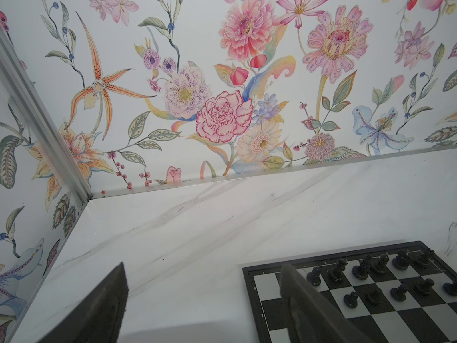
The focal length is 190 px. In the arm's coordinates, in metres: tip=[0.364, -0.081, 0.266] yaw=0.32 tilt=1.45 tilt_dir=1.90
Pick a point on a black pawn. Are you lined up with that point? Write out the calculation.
Black pawn: pixel (350, 298)
Going straight down, the gripper lands: below the picture
Offset right in the picture ≈ 0.190 m
Offset up in the picture ≈ 0.078 m
Picture right, in the arm's axes = (cos(yaw), sin(yaw)) = (cos(0.32), sin(0.32)) = (0.949, 0.315)
Picture up, in the arm's axes = (-sin(yaw), cos(yaw)) = (-0.315, 0.949)
Move = offset right · picture right + offset up · picture up = 0.190 · (0.949, 0.315) + 0.078 · (-0.315, 0.949) = (0.156, 0.134) m
New position = tip + move = (0.364, -0.081) + (0.156, 0.134) = (0.520, 0.053) m
Length of the move = √(0.156² + 0.134²) = 0.206 m
Lined up (within 0.02 m)? 0.206 ≥ 0.02, so no
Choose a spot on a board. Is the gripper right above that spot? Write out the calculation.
Board: pixel (394, 322)
Going straight down, the gripper lands: below the picture
Offset right in the picture ≈ 0.234 m
Offset up in the picture ≈ 0.053 m
Picture right, in the arm's axes = (cos(yaw), sin(yaw)) = (cos(0.32), sin(0.32)) = (0.949, 0.315)
Picture up, in the arm's axes = (-sin(yaw), cos(yaw)) = (-0.315, 0.949)
Move = offset right · picture right + offset up · picture up = 0.234 · (0.949, 0.315) + 0.053 · (-0.315, 0.949) = (0.205, 0.124) m
New position = tip + move = (0.364, -0.081) + (0.205, 0.124) = (0.569, 0.043) m
Length of the move = √(0.205² + 0.124²) = 0.240 m
Lined up (within 0.02 m)? 0.240 ≥ 0.02, so no
